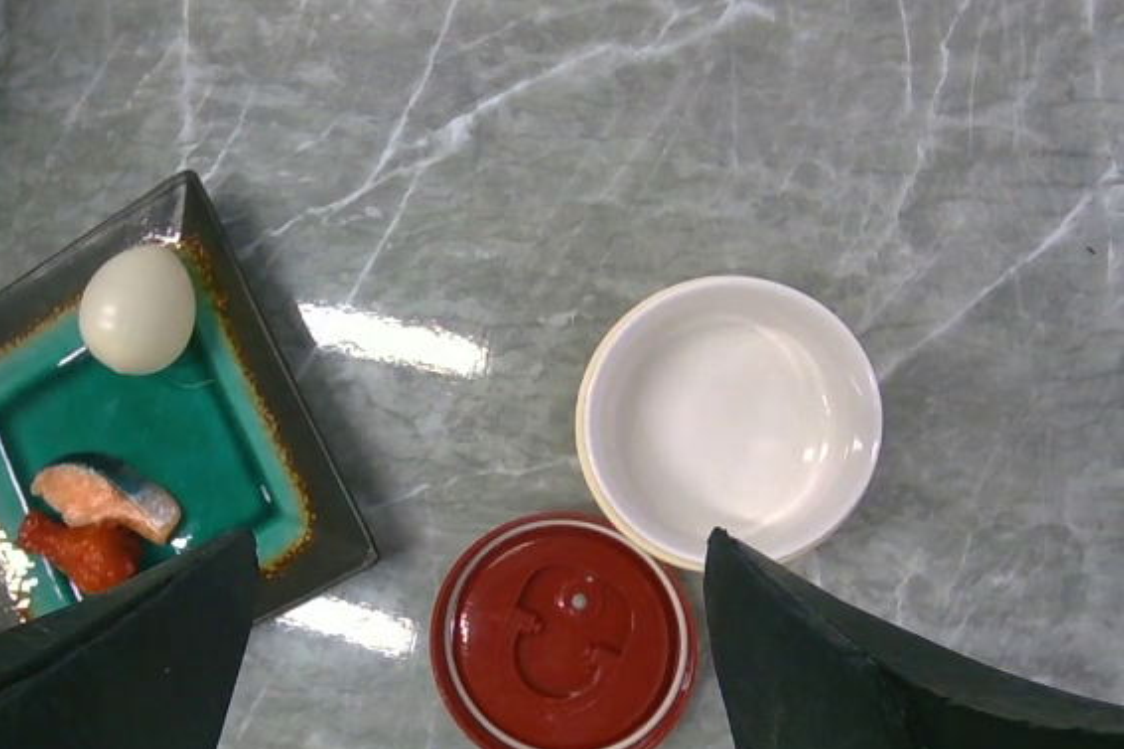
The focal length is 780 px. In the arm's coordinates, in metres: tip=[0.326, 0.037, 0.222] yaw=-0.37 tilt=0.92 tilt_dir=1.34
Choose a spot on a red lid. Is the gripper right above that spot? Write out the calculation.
Red lid: pixel (564, 636)
Where the gripper would land: (578, 511)
Offset right in the image: about -0.007 m
Offset up in the image: about -0.057 m
Image right, in the arm's axes = (cos(yaw), sin(yaw)) = (cos(-0.37), sin(-0.37)) = (0.932, -0.362)
Image up, in the arm's axes = (-sin(yaw), cos(yaw)) = (0.362, 0.932)
Move = offset right * image right + offset up * image up = -0.007 * (0.932, -0.362) + (-0.057) * (0.362, 0.932) = (-0.027, -0.051) m
Goal = tip + move = (0.326, 0.037) + (-0.027, -0.051) = (0.299, -0.014) m
Length of the move = sqrt((-0.027)^2 + (-0.051)^2) = 0.058 m
Lined up (within 0.02 m)? 0.058 >= 0.02, so no
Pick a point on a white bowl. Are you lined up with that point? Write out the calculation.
White bowl: pixel (729, 404)
Where the gripper would land: (578, 511)
Offset right in the image: about 0.065 m
Offset up in the image: about 0.046 m
Image right, in the arm's axes = (cos(yaw), sin(yaw)) = (cos(-0.37), sin(-0.37)) = (0.932, -0.362)
Image up, in the arm's axes = (-sin(yaw), cos(yaw)) = (0.362, 0.932)
Move = offset right * image right + offset up * image up = 0.065 * (0.932, -0.362) + 0.046 * (0.362, 0.932) = (0.077, 0.019) m
Goal = tip + move = (0.326, 0.037) + (0.077, 0.019) = (0.403, 0.056) m
Length of the move = sqrt(0.077^2 + 0.019^2) = 0.079 m
Lined up (within 0.02 m)? 0.079 >= 0.02, so no
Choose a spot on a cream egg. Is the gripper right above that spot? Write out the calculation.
Cream egg: pixel (138, 310)
Where the gripper would land: (578, 511)
Offset right in the image: about -0.191 m
Offset up in the image: about 0.088 m
Image right, in the arm's axes = (cos(yaw), sin(yaw)) = (cos(-0.37), sin(-0.37)) = (0.932, -0.362)
Image up, in the arm's axes = (-sin(yaw), cos(yaw)) = (0.362, 0.932)
Move = offset right * image right + offset up * image up = -0.191 * (0.932, -0.362) + 0.088 * (0.362, 0.932) = (-0.146, 0.151) m
Goal = tip + move = (0.326, 0.037) + (-0.146, 0.151) = (0.180, 0.188) m
Length of the move = sqrt((-0.146)^2 + 0.151^2) = 0.210 m
Lined up (within 0.02 m)? 0.210 >= 0.02, so no
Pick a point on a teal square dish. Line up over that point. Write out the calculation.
Teal square dish: pixel (4, 394)
Where the gripper would land: (578, 511)
Offset right in the image: about -0.292 m
Offset up in the image: about 0.057 m
Image right, in the arm's axes = (cos(yaw), sin(yaw)) = (cos(-0.37), sin(-0.37)) = (0.932, -0.362)
Image up, in the arm's axes = (-sin(yaw), cos(yaw)) = (0.362, 0.932)
Move = offset right * image right + offset up * image up = -0.292 * (0.932, -0.362) + 0.057 * (0.362, 0.932) = (-0.252, 0.159) m
Goal = tip + move = (0.326, 0.037) + (-0.252, 0.159) = (0.074, 0.196) m
Length of the move = sqrt((-0.252)^2 + 0.159^2) = 0.298 m
Lined up before moving (within 0.02 m)? 0.298 >= 0.02, so no
